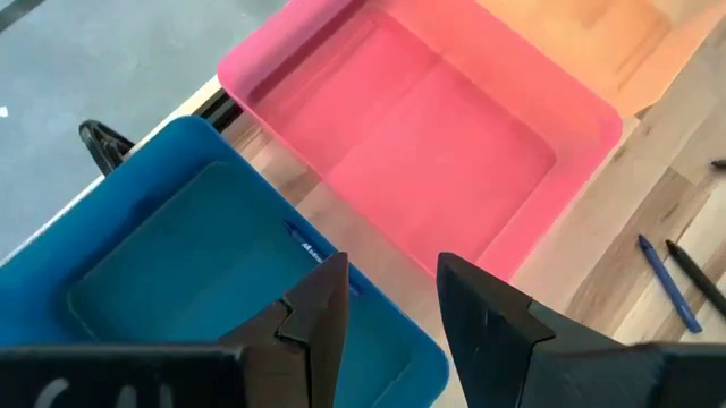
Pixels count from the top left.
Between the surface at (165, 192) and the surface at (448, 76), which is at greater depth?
surface at (448, 76)
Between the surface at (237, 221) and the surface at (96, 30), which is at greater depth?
surface at (96, 30)
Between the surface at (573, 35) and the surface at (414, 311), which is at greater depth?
surface at (573, 35)
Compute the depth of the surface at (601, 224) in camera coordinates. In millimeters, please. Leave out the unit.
320
